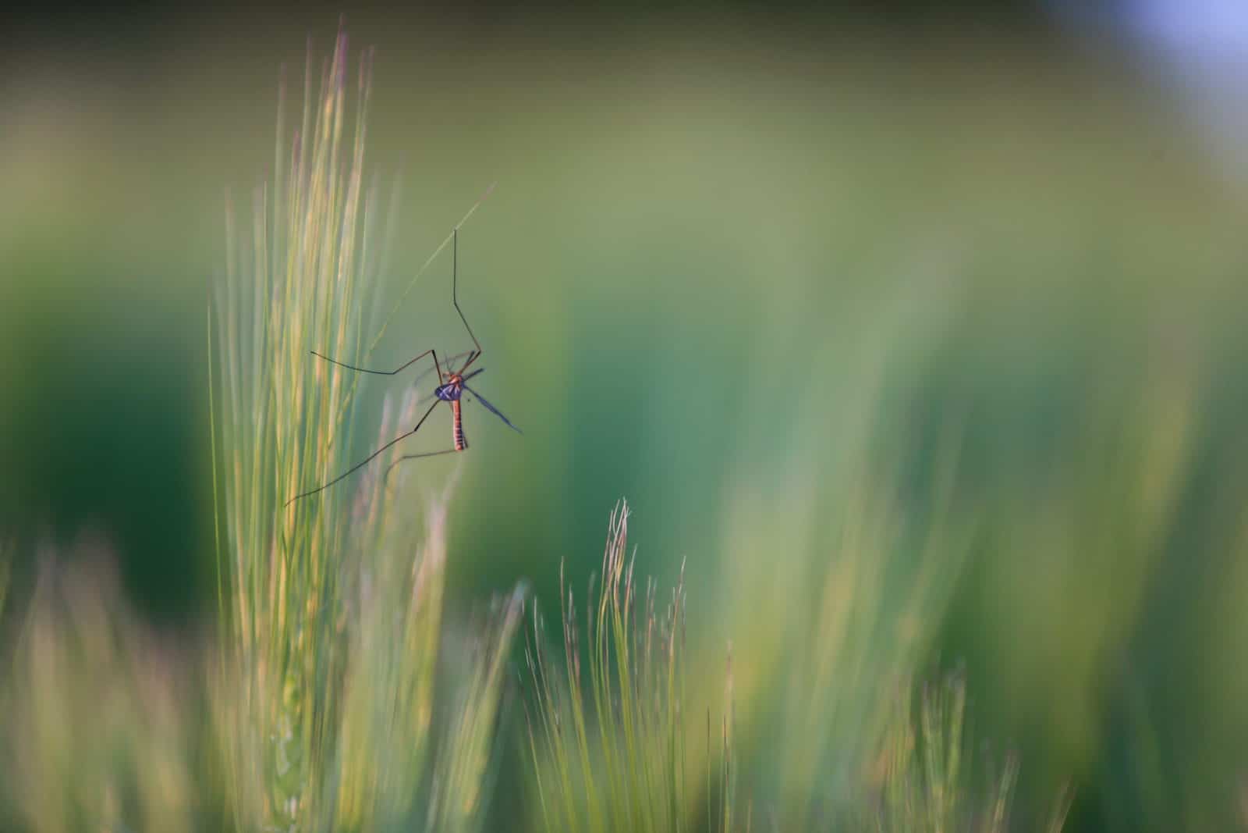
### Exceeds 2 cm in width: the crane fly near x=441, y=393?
yes

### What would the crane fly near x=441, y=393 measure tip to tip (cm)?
5.2 cm

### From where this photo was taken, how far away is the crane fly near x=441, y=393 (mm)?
129 mm

